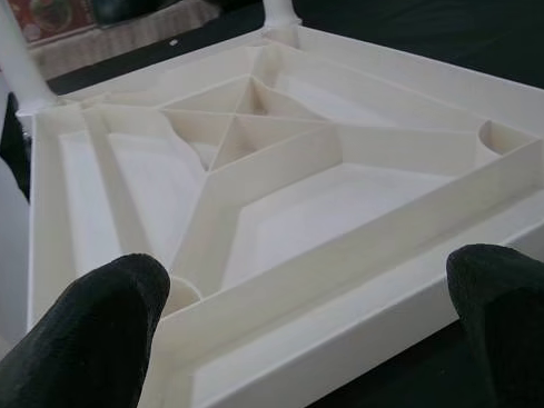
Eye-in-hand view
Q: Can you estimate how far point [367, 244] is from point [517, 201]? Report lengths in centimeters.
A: 9.5 centimeters
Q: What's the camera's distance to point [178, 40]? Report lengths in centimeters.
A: 82.5 centimeters
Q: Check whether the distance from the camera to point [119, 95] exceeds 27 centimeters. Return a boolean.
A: true
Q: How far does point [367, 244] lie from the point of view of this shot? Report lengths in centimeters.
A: 21.7 centimeters
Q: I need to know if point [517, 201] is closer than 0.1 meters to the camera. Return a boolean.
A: false
